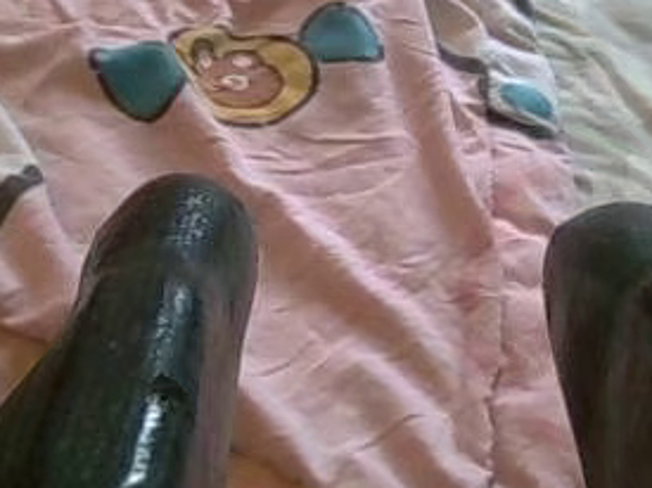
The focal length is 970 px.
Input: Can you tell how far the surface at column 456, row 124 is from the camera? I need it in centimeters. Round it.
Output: Approx. 48cm
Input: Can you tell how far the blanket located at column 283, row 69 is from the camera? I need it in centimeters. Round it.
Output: Approx. 47cm
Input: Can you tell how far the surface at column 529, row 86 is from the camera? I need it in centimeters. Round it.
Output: Approx. 51cm
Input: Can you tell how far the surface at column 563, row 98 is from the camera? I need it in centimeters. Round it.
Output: Approx. 54cm
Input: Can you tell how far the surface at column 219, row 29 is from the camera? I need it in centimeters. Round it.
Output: Approx. 48cm
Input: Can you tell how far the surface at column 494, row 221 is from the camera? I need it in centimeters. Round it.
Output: Approx. 43cm
